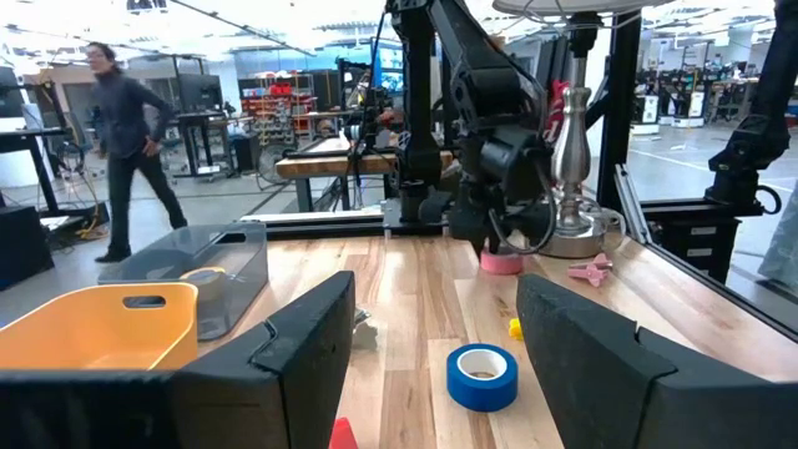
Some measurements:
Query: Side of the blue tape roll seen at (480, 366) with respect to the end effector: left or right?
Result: Right, no doubt.
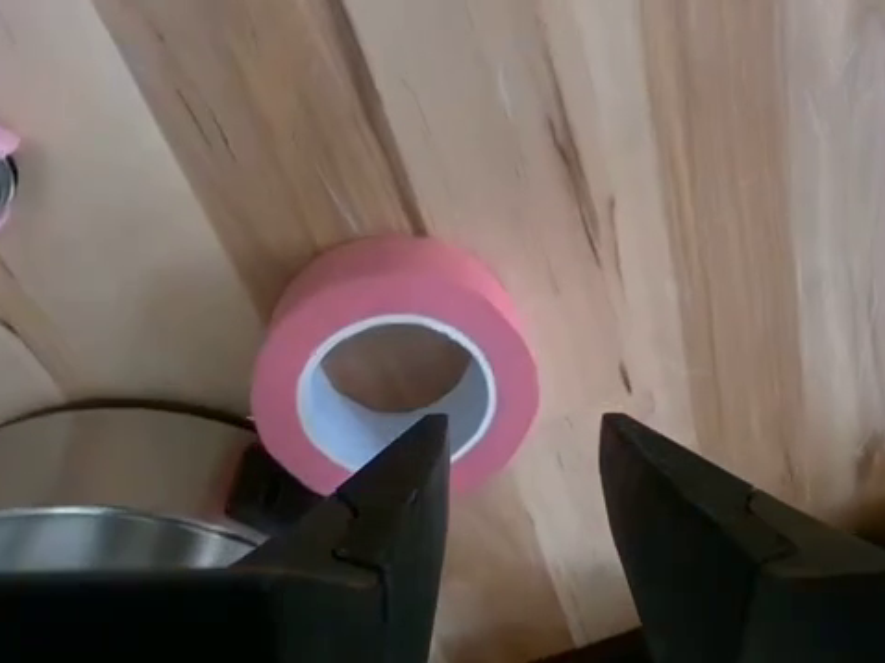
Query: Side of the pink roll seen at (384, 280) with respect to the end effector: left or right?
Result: Left, no doubt.
